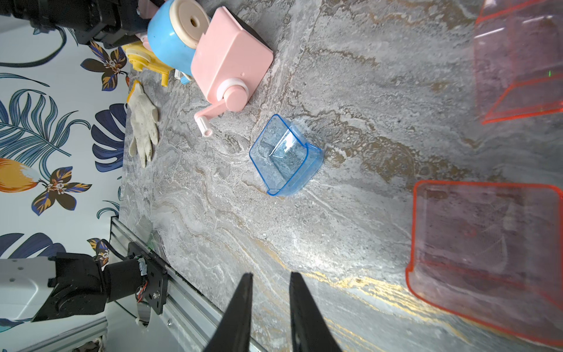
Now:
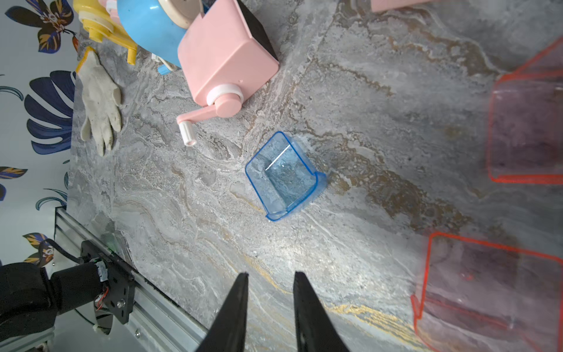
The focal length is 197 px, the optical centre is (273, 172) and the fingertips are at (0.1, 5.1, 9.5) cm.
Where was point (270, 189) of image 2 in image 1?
[275, 173]
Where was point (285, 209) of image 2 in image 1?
[285, 184]
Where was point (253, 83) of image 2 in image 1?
[254, 75]
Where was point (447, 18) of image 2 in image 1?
out of view
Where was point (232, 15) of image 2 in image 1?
[225, 19]
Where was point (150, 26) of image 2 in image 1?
[169, 47]
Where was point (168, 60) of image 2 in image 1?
[186, 73]
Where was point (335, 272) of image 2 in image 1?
[337, 245]
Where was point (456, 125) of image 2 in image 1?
[442, 80]
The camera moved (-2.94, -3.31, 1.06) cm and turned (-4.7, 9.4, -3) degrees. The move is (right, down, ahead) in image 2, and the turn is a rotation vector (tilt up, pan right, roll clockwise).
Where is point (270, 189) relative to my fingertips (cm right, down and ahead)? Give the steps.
Same point in image 1: (275, 173)
Lens distortion: small
Without the rotation = (275, 173) rotated by (4.7, -9.4, 3) degrees = (243, 156)
Parallax in y = 156 - 189 = -33 px
Pixels from centre = 156 - 172 = -16 px
Depth = (focal length * move down - pixels from centre * move ahead) / parallax = (197 * (-3.31) - (-16) * 1.06) / (-33) = (-652.07 - (-16.96)) / (-33) = -635.11 / (-33) = 19.2 cm
Right of the camera ~ -0.3 cm
Down from the camera ~ 1.5 cm
From the fingertips = (right, down, depth) - fingertips = (-0.3, 1.5, 19.2) - (0.1, 5.1, 9.5) = (-0.4, -3.6, 9.7) cm
Between the fingers? no
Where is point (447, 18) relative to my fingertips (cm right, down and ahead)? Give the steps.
Same point in image 1: out of view, so can't triangulate
Depth ~ 13.2 cm
Right of the camera ~ 11.8 cm
Down from the camera ~ -9.6 cm
From the fingertips = (right, down, depth) - fingertips = (11.8, -9.6, 13.2) - (0.1, 5.1, 9.5) = (11.7, -14.7, 3.7) cm
Between the fingers? no
